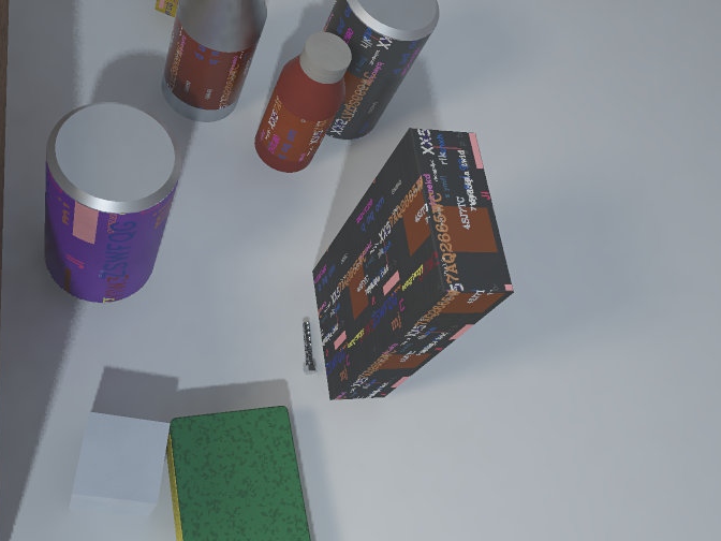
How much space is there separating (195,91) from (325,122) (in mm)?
92

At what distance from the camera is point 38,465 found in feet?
1.474

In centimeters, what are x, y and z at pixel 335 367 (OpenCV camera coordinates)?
(-1.6, 6.1, 51.4)

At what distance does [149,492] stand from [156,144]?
0.179 m

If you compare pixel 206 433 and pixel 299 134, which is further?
pixel 299 134

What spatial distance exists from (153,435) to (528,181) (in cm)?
37.2

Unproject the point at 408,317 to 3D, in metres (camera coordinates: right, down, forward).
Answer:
(0.024, 0.024, 0.413)

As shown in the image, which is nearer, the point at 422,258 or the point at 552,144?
the point at 422,258

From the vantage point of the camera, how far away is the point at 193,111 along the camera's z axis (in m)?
0.571

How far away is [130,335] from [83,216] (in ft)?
0.373

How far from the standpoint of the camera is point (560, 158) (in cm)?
68.7

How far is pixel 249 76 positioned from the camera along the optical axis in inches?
24.15

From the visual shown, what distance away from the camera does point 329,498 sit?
497 mm

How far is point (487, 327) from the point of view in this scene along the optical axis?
589 millimetres

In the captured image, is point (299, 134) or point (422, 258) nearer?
point (422, 258)

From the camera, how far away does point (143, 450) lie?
430 mm

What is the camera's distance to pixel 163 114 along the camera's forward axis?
57.4 cm
